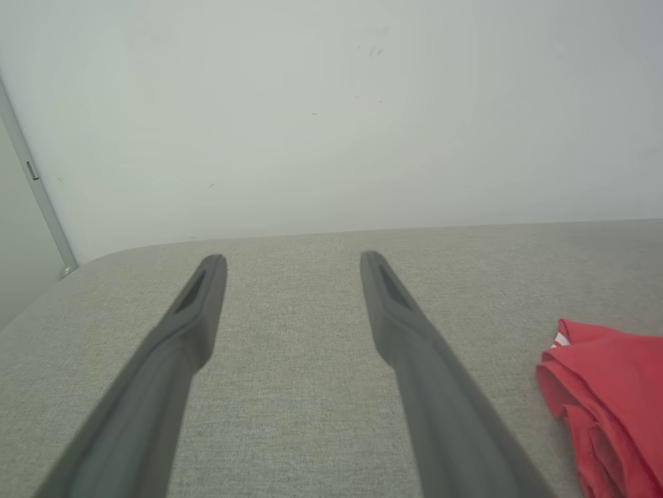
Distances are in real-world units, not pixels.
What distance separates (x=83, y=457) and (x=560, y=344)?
318 mm

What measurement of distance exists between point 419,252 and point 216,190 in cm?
43.2

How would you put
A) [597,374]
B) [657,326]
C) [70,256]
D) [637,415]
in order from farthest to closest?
[70,256], [657,326], [597,374], [637,415]

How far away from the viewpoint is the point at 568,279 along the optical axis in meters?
0.368

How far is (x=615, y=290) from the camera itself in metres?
0.346

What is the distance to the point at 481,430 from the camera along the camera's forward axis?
0.058m

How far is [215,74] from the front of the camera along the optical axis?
0.570m

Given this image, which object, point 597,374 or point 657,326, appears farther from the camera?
point 657,326

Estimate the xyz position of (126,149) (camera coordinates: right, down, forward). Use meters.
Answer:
(-0.398, -0.193, 0.626)

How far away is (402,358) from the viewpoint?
0.077 meters

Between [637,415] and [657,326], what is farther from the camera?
[657,326]

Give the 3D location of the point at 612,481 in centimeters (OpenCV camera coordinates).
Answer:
(15.2, 12.6, 18.4)

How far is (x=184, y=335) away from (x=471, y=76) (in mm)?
655

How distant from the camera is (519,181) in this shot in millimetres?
668

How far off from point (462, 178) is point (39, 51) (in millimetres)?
808

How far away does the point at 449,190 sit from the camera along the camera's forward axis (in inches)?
26.52

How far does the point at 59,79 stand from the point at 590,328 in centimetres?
83.9

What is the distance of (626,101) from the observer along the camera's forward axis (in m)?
0.603

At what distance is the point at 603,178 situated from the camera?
0.671 metres

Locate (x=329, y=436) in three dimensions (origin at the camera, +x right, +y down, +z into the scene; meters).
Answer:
(-0.001, 0.125, 0.228)

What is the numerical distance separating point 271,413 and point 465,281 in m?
0.241

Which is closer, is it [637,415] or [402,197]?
[637,415]

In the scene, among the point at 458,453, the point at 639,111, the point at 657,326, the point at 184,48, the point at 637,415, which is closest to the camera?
the point at 458,453
